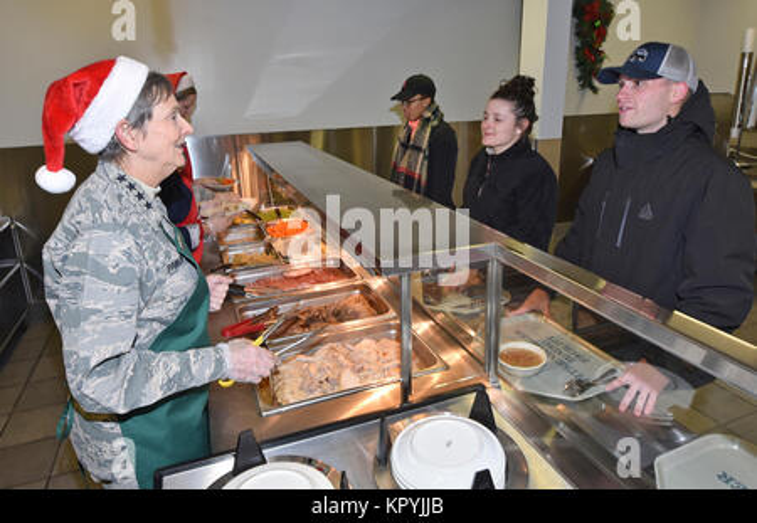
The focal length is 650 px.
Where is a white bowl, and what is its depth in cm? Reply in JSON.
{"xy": [446, 454], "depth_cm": 123.9}
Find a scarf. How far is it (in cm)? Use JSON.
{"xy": [414, 152], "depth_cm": 376.8}
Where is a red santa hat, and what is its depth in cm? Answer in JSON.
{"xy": [86, 113], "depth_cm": 142.5}
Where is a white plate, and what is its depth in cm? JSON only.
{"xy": [281, 478], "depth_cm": 123.6}
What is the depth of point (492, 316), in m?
1.619
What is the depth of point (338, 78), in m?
4.959
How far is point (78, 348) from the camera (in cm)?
133.8
